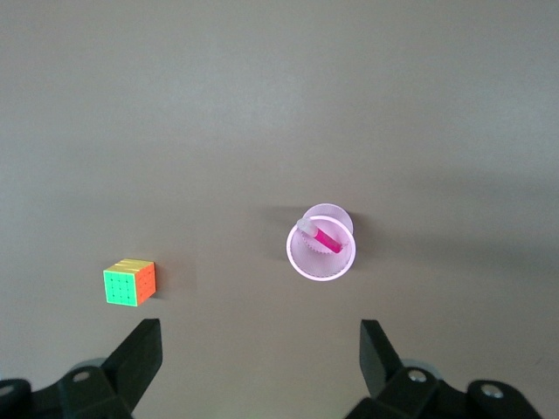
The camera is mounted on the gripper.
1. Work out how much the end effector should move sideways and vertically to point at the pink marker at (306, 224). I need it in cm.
right by 4.0 / up by 2.4
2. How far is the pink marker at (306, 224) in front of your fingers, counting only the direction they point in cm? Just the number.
26.7
